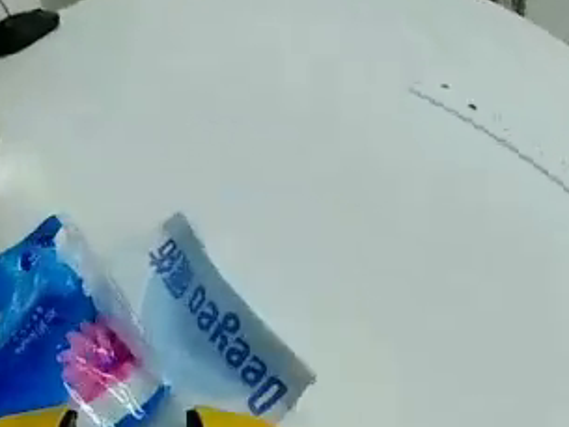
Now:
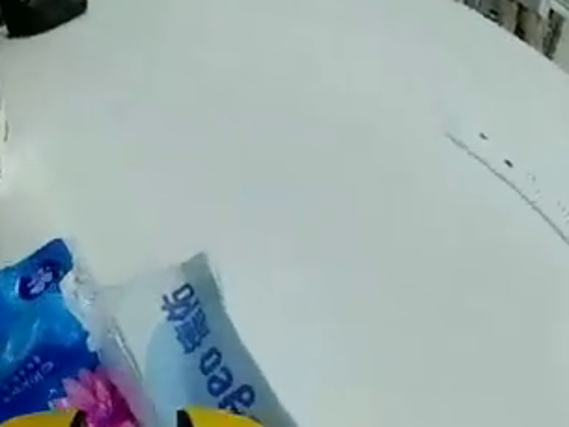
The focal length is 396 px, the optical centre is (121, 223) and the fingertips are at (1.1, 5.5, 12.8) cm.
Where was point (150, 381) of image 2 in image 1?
[146, 326]
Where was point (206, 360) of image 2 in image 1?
[193, 300]
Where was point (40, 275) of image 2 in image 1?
[38, 249]
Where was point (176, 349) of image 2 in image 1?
[166, 297]
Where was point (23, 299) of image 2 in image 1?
[25, 271]
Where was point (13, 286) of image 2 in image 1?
[16, 262]
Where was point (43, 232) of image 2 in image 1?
[39, 215]
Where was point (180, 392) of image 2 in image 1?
[173, 333]
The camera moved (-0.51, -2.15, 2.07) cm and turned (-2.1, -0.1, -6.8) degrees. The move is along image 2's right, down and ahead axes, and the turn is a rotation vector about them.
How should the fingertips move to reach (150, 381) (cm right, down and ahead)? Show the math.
In image 1: (146, 326)
Lens distortion: too large to triangulate
Estimated depth ≈ 14.3 cm
Right of the camera ≈ 1.1 cm
Down from the camera ≈ 6.1 cm
From the fingertips = (right, down, depth) − fingertips = (1.1, 6.1, 14.3) − (1.1, 5.5, 12.8) = (0.0, 0.6, 1.5) cm
Would the fingertips close on that exact spot? no
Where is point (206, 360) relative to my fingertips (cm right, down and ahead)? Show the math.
In image 1: (193, 300)
Lens distortion: too large to triangulate
Estimated depth ≈ 13.8 cm
Right of the camera ≈ 3.1 cm
Down from the camera ≈ 5.1 cm
From the fingertips = (right, down, depth) − fingertips = (3.1, 5.1, 13.8) − (1.1, 5.5, 12.8) = (2.0, -0.4, 1.0) cm
Would the fingertips close on that exact spot? maybe
